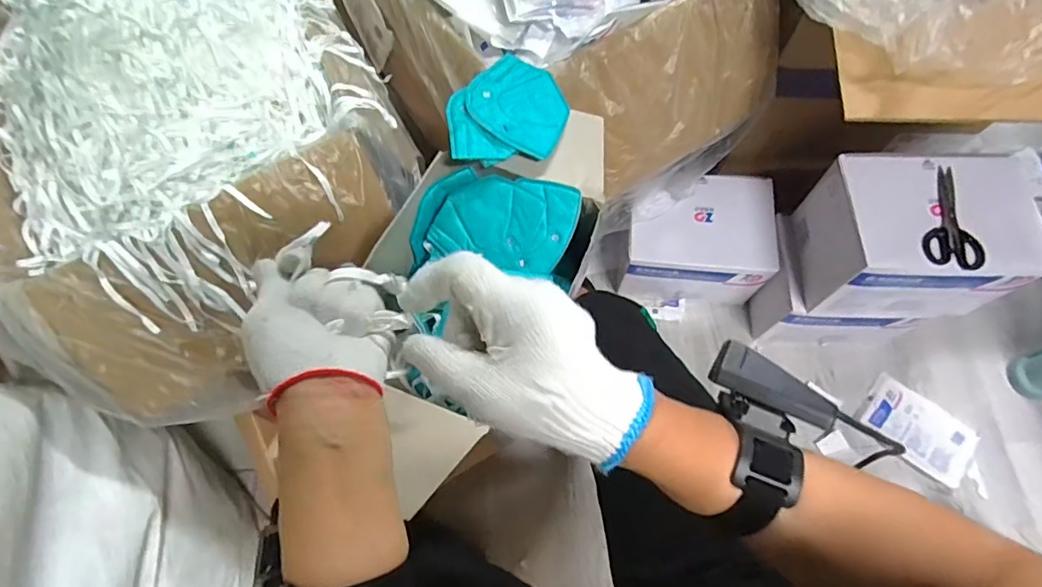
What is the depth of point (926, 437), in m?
1.018
